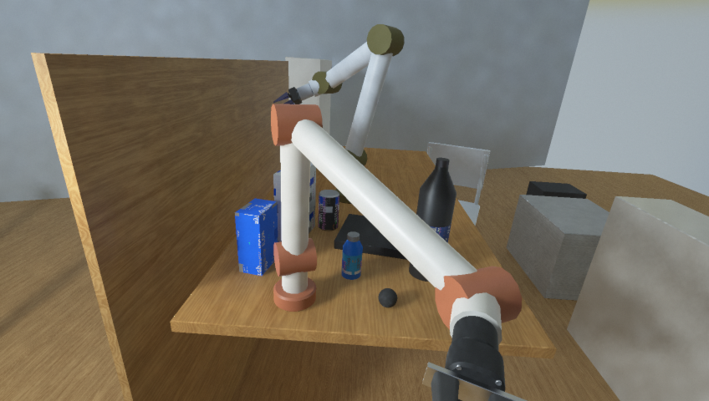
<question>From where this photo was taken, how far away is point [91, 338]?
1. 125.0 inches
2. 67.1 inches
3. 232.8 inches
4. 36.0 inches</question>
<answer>2. 67.1 inches</answer>
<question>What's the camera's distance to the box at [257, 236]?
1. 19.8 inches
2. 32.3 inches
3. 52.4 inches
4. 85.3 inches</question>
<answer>2. 32.3 inches</answer>
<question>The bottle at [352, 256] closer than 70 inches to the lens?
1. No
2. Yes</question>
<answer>2. Yes</answer>
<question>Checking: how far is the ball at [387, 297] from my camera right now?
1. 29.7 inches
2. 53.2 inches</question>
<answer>1. 29.7 inches</answer>
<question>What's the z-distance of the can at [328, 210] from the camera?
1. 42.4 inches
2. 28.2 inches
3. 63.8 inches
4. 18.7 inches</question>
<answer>1. 42.4 inches</answer>
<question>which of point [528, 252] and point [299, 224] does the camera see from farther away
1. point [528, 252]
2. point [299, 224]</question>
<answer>1. point [528, 252]</answer>
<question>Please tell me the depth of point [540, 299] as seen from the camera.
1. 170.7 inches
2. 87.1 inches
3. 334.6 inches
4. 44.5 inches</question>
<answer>2. 87.1 inches</answer>
